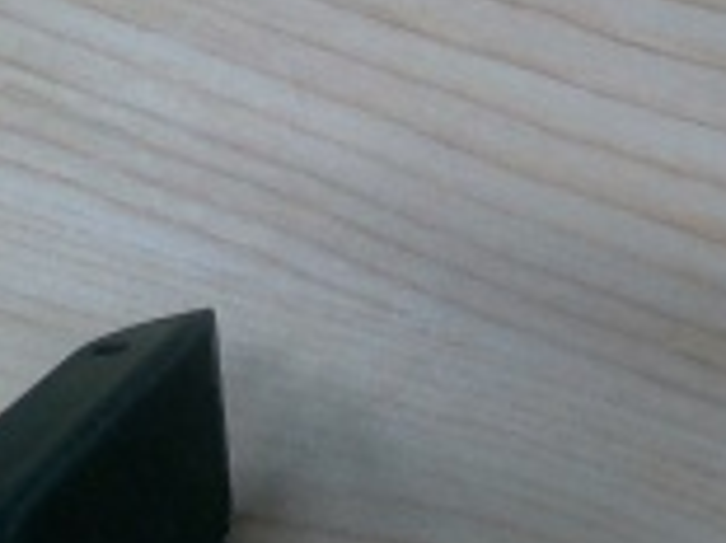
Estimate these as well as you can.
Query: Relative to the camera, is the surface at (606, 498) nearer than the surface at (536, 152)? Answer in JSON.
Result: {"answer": true}
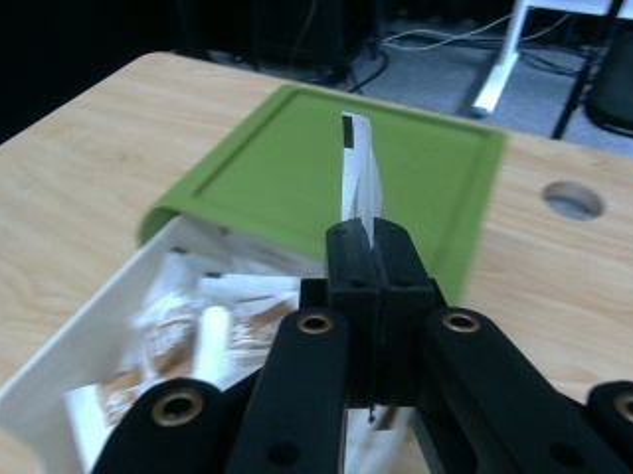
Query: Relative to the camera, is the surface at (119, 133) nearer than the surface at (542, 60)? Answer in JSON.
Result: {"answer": true}
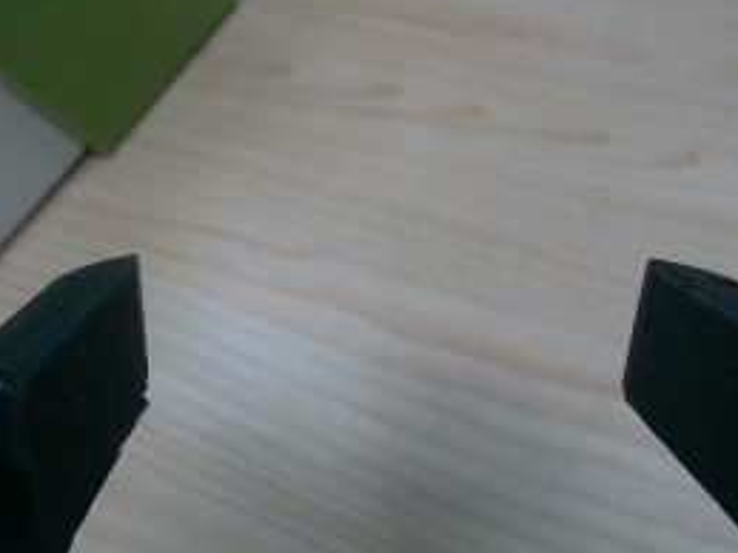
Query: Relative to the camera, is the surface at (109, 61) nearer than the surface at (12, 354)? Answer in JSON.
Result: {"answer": false}
